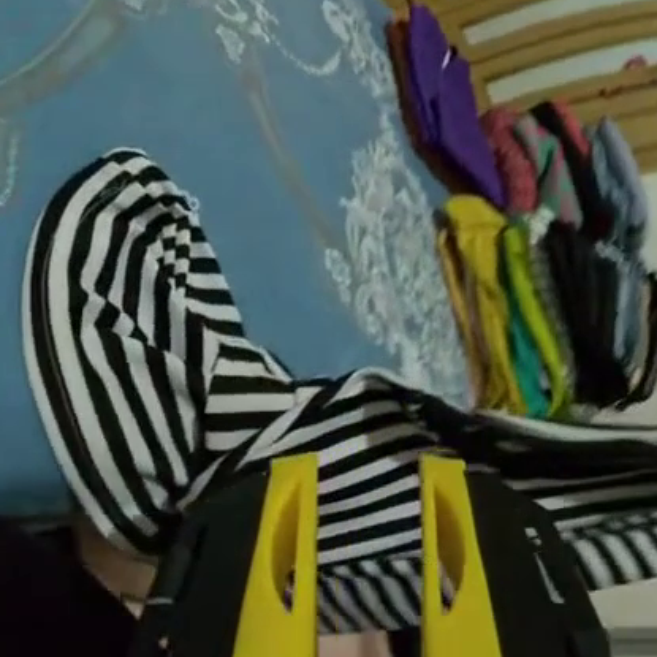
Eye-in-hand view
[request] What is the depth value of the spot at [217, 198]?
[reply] 0.356 metres.
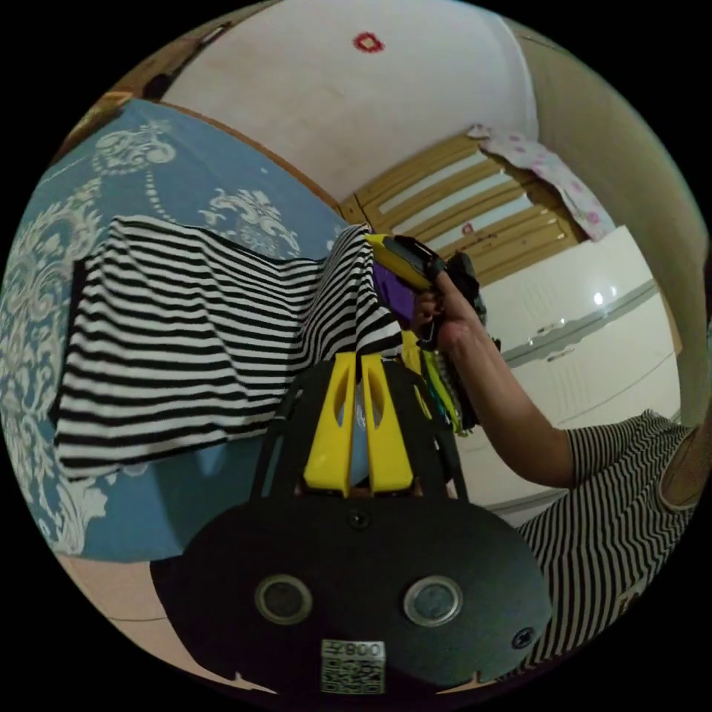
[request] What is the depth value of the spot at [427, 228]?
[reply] 1.684 metres.
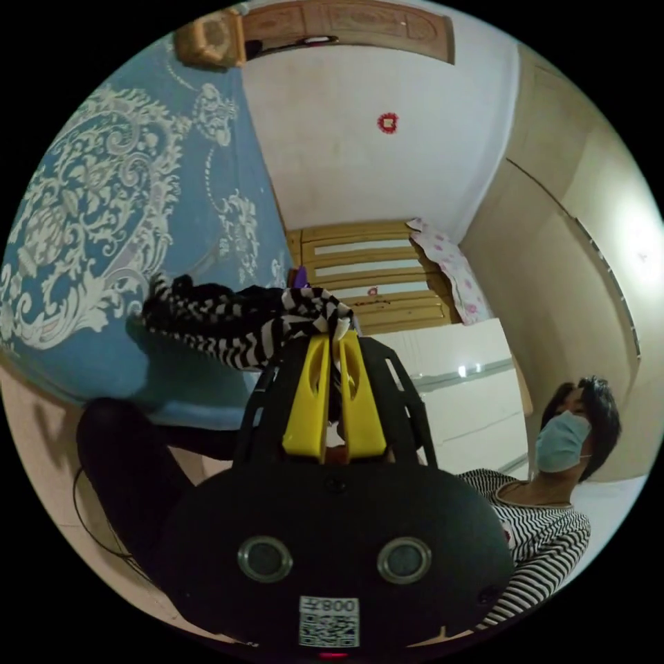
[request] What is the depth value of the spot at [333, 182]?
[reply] 2.077 metres.
